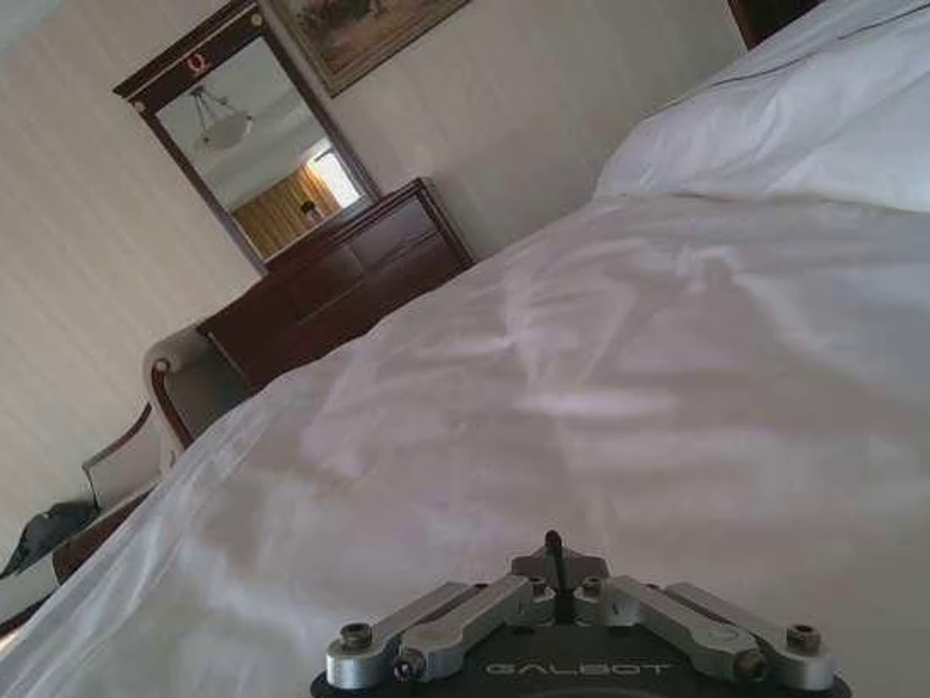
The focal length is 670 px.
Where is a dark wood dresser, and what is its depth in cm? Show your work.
Pixel: (354, 290)
Edges: (222, 354), (445, 218)
Span in the image = √((445 - 222)² + (354 - 218)²) = 261 px
Actual span ≈ 114.6 cm
Depth = focal length × actual span / span in the image = 670 × 114.6 / 261 = 294.2 cm
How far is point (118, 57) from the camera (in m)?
2.909
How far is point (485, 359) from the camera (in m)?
0.643
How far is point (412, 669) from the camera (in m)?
0.120
